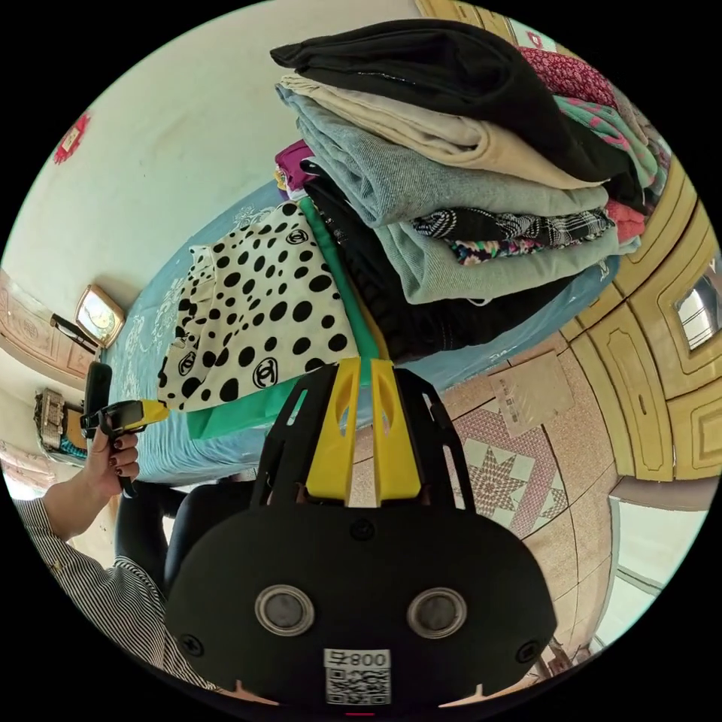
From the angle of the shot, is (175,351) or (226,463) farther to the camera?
(226,463)

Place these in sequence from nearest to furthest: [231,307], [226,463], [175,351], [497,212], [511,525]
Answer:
[497,212] → [175,351] → [231,307] → [226,463] → [511,525]

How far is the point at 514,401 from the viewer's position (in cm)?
78.4

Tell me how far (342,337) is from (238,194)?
1.15 metres

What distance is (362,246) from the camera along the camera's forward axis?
0.25m

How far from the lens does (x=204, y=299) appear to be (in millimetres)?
319

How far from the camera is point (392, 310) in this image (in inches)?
11.18

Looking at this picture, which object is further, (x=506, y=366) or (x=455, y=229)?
(x=506, y=366)

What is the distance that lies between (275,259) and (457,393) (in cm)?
84.1

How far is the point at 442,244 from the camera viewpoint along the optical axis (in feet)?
0.40

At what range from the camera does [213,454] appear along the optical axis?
0.41 m

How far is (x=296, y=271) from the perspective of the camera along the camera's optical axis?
0.944ft

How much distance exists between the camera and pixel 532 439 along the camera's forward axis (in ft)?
2.38

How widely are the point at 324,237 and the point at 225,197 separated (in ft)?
3.14

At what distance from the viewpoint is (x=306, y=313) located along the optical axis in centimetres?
26.0

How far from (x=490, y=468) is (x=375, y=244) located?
94.4cm

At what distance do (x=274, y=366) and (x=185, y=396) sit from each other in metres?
0.15

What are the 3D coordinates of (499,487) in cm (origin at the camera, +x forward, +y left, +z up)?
(71.7, -59.0, -52.7)

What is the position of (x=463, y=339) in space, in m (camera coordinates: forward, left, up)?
(0.211, -0.107, 0.029)

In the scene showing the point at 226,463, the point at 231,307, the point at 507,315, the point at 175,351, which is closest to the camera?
the point at 507,315

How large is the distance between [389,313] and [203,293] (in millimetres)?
350

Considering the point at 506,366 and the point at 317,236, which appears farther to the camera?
the point at 506,366

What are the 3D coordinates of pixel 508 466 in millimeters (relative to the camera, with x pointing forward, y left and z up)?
(729, -628, -434)
